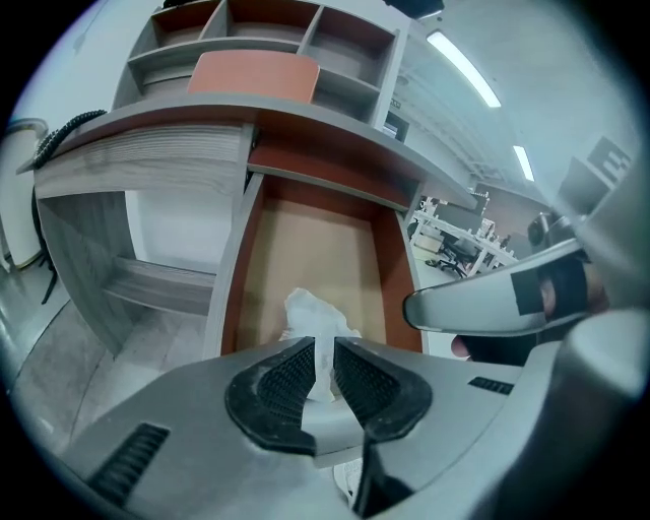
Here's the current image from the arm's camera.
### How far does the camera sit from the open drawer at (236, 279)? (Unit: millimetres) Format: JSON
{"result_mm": 109}

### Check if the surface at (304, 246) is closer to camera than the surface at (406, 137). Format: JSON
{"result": true}

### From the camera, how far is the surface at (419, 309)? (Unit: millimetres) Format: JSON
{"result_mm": 78}

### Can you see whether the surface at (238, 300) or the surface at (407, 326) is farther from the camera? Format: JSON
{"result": "surface at (407, 326)"}

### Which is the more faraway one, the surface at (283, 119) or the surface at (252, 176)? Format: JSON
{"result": "surface at (252, 176)"}

